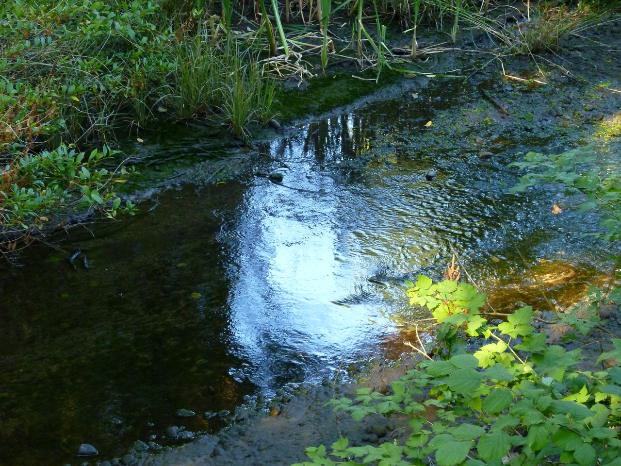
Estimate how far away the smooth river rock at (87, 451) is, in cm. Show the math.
Opposite edges: (75, 452), (98, 452)
True size ≈ 6.5 cm
Size in the image = 98 - 75 = 23 px
Focal length ≈ 1880 px
Distance from the camera = focal length · true size / size in the image = 1880 · 6.5 / 23 = 531.3 cm
